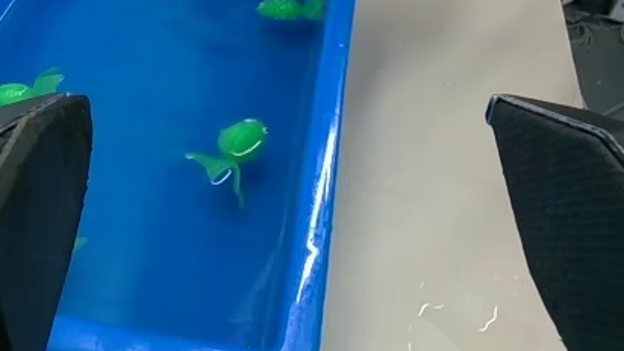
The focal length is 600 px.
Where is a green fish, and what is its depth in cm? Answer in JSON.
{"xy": [241, 141], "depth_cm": 25.3}
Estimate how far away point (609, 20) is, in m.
1.35
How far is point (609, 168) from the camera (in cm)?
6.9
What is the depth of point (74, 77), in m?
0.31
